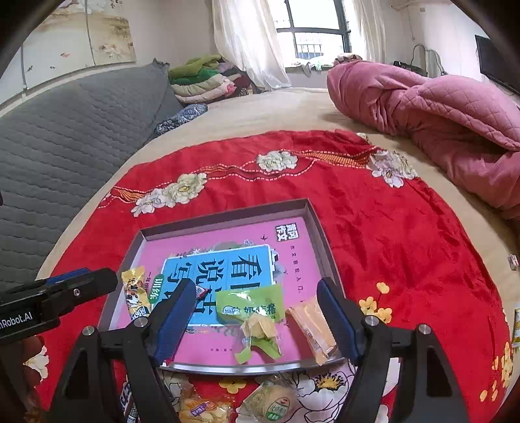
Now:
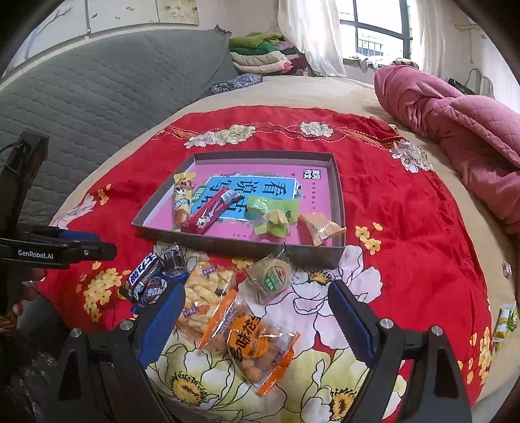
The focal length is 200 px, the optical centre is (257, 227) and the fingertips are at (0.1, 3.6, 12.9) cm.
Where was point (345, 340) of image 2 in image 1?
out of view
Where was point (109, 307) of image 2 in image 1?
out of view
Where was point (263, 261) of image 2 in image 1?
[258, 395]
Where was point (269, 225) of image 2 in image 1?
[252, 340]
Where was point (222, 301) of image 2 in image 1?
out of view
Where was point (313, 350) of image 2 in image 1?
out of view
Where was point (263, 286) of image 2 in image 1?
[266, 420]
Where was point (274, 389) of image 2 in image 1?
out of view
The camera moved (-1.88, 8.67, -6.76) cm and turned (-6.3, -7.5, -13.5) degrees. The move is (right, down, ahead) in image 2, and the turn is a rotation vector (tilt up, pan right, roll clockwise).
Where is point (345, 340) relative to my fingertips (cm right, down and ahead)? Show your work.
In image 1: out of view, so can't triangulate
Depth ≈ 15.0 cm
Right of the camera ≈ 8.1 cm
Down from the camera ≈ 10.4 cm
From the fingertips = (right, down, depth) - fingertips = (8.1, 10.4, 15.0) - (0.1, 3.6, 12.9) = (8.0, 6.8, 2.1) cm
Between the fingers? no
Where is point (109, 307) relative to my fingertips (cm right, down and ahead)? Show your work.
In image 1: out of view, so can't triangulate
Depth ≈ 19.1 cm
Right of the camera ≈ -19.4 cm
Down from the camera ≈ 10.5 cm
From the fingertips = (right, down, depth) - fingertips = (-19.4, 10.5, 19.1) - (0.1, 3.6, 12.9) = (-19.5, 6.9, 6.2) cm
Between the fingers? no
